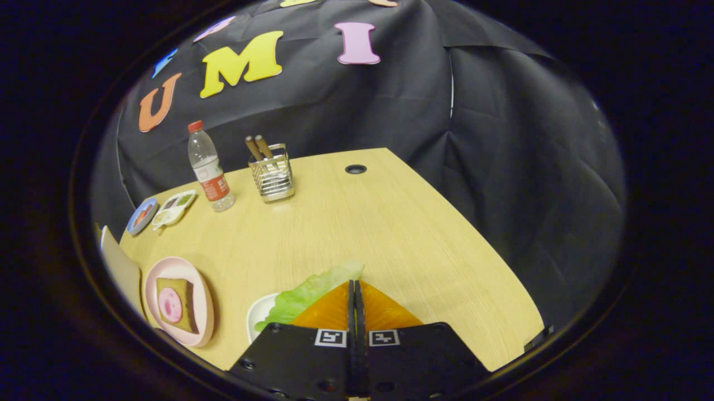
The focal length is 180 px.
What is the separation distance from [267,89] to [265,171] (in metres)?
0.484

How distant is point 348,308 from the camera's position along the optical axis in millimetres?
94

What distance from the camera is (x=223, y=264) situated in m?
0.210

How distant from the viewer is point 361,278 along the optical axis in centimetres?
21.0

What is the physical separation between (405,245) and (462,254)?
0.297 ft

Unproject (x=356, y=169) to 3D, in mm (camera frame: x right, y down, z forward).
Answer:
(-16, -105, 474)

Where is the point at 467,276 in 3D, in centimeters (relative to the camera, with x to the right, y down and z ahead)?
(14.3, 11.3, 19.3)

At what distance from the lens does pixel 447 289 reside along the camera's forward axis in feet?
0.597

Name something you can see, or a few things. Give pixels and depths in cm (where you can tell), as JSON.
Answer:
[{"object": "blue plate", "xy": [141, 215]}, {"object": "small divided dish", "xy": [173, 207]}, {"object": "round pink slice", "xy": [169, 304]}, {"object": "pale green lettuce leaf", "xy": [304, 297]}, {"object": "small white tray", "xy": [258, 313], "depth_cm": 14.3}, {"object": "wooden table", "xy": [390, 234], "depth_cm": 27.6}]

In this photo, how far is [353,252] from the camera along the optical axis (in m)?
0.248

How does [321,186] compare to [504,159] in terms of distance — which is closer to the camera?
[321,186]

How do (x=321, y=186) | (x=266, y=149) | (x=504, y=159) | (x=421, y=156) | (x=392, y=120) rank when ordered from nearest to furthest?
(x=266, y=149) < (x=321, y=186) < (x=504, y=159) < (x=392, y=120) < (x=421, y=156)

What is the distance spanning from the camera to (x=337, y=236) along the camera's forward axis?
27.6 cm

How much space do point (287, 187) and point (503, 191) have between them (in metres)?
0.665

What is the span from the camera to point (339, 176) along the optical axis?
0.442 m

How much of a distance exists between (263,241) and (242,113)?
605 mm

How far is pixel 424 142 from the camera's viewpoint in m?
0.753

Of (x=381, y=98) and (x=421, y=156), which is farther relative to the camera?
(x=421, y=156)
